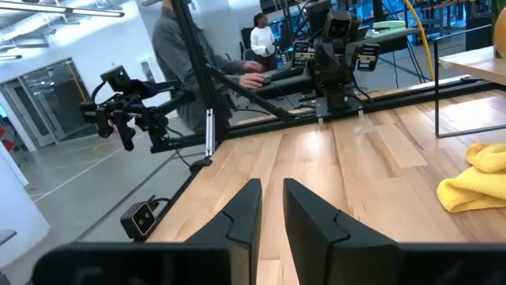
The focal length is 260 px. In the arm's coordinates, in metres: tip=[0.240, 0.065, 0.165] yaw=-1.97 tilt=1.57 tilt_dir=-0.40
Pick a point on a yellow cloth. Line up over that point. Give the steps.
Yellow cloth: at (473, 191)
Going straight down, the gripper lands: below the image
Gap right in the image ≈ 0.219 m
Gap up in the image ≈ 0.171 m
Image right, in the arm's axes = (cos(yaw), sin(yaw)) = (cos(-1.97), sin(-1.97)) = (-0.389, -0.921)
Image up, in the arm's axes = (-sin(yaw), cos(yaw)) = (0.921, -0.389)
Move = gap right · image right + gap up · image up = 0.219 · (-0.389, -0.921) + 0.171 · (0.921, -0.389) = (0.072, -0.268) m
Goal = tip + move = (0.240, 0.065) + (0.072, -0.268) = (0.312, -0.203) m
Length of the move = √(0.072² + (-0.268)²) = 0.278 m
Lined up to begin with (within 0.02 m)? 0.278 ≥ 0.02, so no
